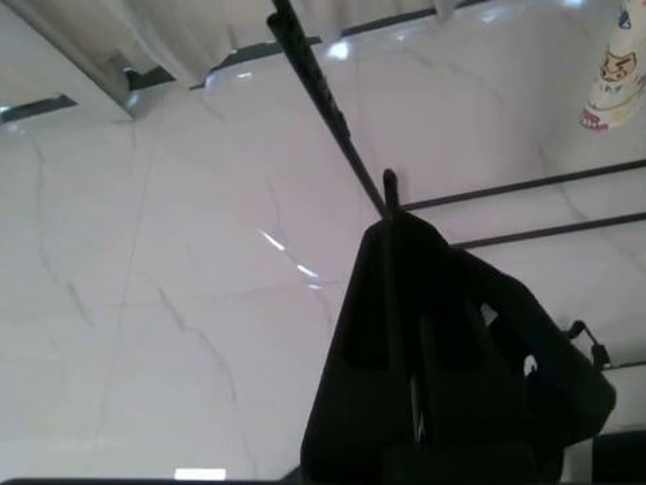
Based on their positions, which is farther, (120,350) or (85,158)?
(85,158)

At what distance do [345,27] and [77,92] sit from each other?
998mm

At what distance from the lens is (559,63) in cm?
123.0

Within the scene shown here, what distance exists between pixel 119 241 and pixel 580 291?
56.76 inches

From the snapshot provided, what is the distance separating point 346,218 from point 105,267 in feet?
2.83

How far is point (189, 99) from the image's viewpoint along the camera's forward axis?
1.70 m

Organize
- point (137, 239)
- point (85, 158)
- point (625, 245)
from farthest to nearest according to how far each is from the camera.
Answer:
1. point (85, 158)
2. point (137, 239)
3. point (625, 245)

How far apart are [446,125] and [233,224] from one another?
0.73m

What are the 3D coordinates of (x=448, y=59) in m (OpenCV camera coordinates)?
(0.406, -0.586, 1.369)

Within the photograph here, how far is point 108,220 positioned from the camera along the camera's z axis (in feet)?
5.31

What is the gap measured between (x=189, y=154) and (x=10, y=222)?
80.3 centimetres

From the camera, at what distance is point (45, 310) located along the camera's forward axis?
5.136 feet

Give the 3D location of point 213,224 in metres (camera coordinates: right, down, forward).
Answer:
(-0.352, -0.058, 1.453)

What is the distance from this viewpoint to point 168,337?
1.35m

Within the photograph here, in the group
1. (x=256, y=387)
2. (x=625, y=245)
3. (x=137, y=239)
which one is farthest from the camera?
(x=137, y=239)

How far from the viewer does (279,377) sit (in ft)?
3.89

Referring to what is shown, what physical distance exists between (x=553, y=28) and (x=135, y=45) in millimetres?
1432

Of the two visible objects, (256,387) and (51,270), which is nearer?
(256,387)

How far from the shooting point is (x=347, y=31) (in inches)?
60.71

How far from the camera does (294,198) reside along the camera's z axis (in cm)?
137.8

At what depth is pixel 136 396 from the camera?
1.32 metres

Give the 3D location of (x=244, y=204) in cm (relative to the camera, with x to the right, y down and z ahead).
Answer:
(-25.1, -12.3, 143.9)
